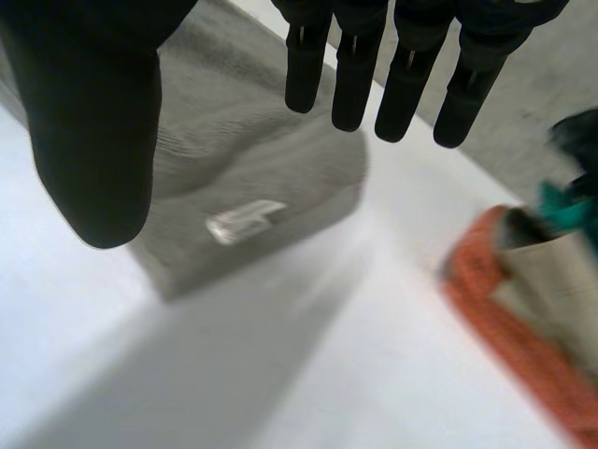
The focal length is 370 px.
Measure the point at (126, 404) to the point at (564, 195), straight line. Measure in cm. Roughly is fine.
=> 39
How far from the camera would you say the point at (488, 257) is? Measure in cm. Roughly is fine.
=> 30
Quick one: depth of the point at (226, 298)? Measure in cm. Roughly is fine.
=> 22
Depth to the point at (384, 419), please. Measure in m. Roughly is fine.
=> 0.22
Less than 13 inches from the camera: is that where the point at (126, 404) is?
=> Yes.
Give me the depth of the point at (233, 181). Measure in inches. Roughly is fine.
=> 12
